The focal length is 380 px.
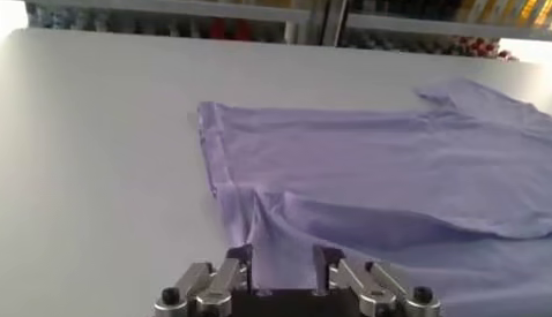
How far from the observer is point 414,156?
0.439 metres

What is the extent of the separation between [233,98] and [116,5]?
2.459 ft

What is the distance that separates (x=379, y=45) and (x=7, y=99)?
1.247 metres

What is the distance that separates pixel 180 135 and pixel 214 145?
4.4cm

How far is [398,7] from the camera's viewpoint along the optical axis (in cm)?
123.2

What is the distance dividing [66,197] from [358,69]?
1.597 ft

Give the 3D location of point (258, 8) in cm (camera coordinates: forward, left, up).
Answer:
(111.0, 5.3, 43.6)

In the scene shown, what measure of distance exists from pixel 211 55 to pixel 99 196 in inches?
13.40

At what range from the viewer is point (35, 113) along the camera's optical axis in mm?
402

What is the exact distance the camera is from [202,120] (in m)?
0.428

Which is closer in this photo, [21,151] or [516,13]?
[21,151]

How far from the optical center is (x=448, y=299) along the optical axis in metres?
0.286

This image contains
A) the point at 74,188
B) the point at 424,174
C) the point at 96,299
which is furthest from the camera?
the point at 424,174

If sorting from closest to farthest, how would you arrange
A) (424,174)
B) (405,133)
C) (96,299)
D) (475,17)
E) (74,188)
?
(96,299) < (74,188) < (424,174) < (405,133) < (475,17)

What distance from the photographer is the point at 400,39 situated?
149.3cm

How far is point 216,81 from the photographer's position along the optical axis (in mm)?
527

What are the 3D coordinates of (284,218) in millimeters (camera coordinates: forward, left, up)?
(305, -6, -48)

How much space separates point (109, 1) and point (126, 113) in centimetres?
75.8

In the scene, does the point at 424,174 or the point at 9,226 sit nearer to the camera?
the point at 9,226

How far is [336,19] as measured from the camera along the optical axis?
1.089 m

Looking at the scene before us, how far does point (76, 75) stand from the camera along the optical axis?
48.4cm

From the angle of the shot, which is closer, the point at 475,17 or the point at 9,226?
the point at 9,226

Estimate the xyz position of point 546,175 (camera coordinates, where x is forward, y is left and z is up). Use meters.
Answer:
(0.444, -0.309, -0.020)
